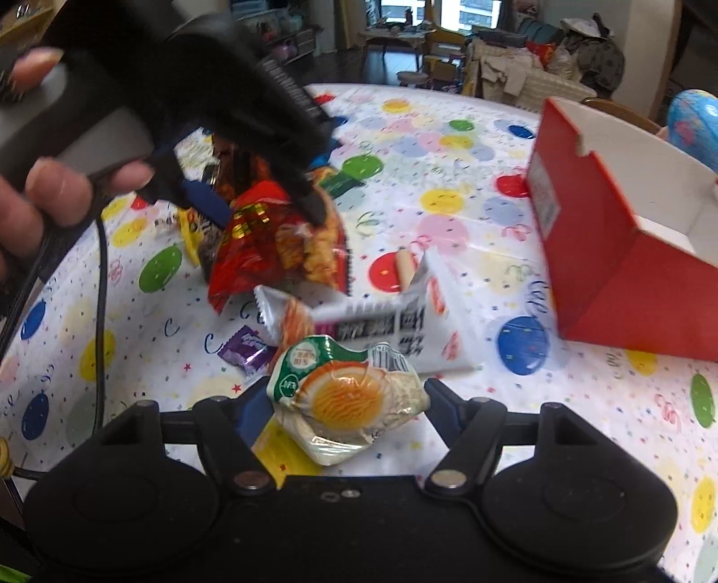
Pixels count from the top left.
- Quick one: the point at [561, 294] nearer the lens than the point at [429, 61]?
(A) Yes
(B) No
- A
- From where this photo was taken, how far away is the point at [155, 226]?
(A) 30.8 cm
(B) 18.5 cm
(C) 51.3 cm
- A
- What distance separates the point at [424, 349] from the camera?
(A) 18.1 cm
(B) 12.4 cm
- A
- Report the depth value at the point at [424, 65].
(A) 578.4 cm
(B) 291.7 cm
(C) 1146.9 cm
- B
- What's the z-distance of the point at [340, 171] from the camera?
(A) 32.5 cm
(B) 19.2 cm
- A
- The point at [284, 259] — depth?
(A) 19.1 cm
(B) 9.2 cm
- A
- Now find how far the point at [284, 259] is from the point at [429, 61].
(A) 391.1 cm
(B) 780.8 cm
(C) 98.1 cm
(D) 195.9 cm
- A
